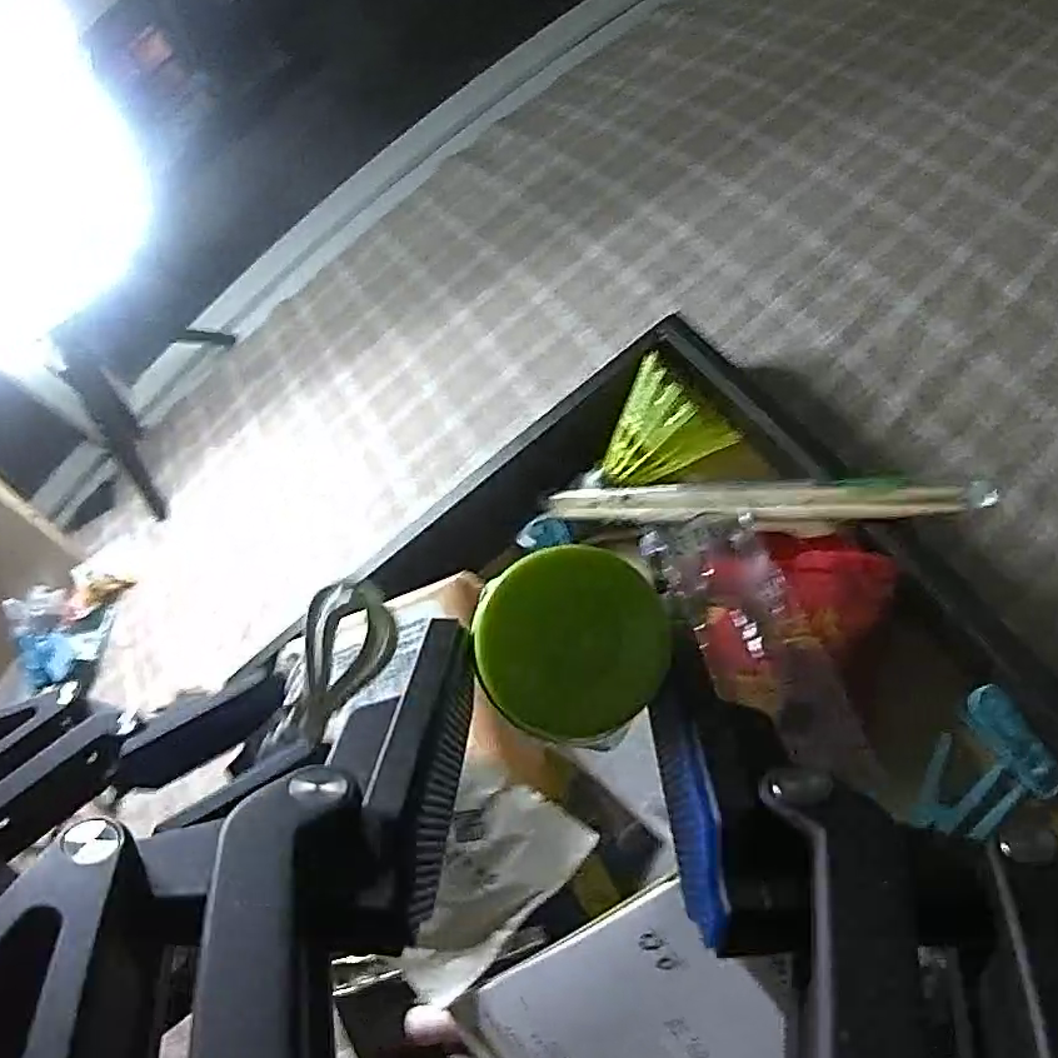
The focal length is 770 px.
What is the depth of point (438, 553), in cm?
39.7
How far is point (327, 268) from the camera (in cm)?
67.1
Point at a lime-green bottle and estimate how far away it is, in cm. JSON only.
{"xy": [570, 647], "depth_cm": 10.1}
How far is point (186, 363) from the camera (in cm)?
69.5
